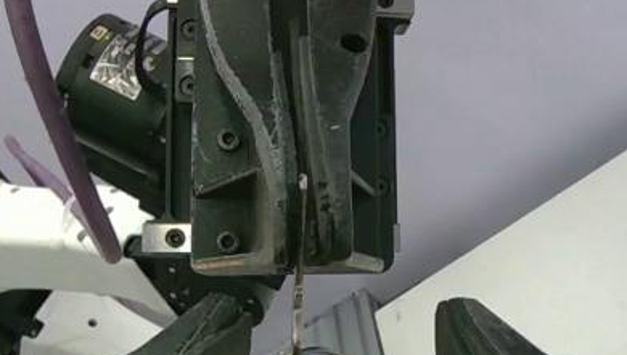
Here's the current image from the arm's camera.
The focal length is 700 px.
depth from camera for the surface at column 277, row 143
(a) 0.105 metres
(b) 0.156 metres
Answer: b
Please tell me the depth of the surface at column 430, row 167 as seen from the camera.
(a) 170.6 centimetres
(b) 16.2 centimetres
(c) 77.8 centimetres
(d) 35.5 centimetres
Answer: c
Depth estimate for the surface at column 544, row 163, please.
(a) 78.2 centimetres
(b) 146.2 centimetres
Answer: a
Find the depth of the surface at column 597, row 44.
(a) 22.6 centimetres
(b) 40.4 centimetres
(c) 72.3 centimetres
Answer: c
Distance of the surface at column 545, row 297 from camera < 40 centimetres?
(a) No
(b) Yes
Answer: a
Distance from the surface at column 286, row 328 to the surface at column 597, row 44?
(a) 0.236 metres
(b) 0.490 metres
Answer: b
